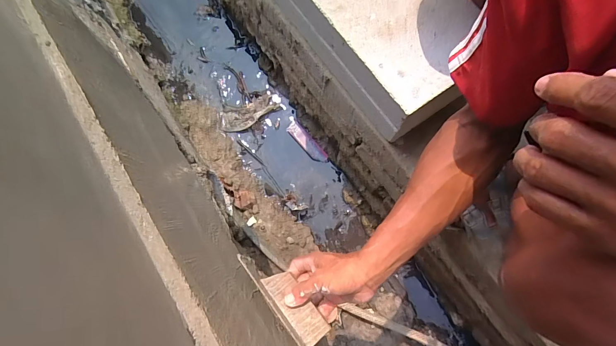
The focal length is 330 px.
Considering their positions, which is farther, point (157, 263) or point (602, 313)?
point (157, 263)

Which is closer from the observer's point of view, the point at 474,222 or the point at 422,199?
the point at 422,199

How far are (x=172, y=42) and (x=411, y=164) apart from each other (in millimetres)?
898

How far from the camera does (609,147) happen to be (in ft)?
0.551

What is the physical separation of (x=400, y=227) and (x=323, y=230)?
0.544 meters

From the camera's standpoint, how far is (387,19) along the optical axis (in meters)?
0.516

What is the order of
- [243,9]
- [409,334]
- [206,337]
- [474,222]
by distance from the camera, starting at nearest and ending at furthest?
[206,337] → [474,222] → [409,334] → [243,9]

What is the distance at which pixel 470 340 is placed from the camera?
826mm

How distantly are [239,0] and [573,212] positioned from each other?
2.961 feet

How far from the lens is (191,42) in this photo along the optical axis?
1.089 m

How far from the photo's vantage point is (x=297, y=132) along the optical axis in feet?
3.309

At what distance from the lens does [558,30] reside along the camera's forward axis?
24.4 centimetres

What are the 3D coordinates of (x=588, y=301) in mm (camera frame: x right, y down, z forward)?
(178, 81, 208)

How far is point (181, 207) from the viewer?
0.426 metres

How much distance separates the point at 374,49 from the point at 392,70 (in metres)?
0.044

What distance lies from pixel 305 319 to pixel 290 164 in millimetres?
613

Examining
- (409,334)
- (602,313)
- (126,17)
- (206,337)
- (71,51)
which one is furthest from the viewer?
(126,17)

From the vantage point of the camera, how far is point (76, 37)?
0.454 meters

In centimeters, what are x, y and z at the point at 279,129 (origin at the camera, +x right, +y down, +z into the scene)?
(-8.7, -13.3, 101.1)

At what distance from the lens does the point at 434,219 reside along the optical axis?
1.330ft

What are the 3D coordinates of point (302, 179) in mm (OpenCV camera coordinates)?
(-16, 19, 982)

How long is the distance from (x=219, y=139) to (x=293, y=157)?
0.790 ft
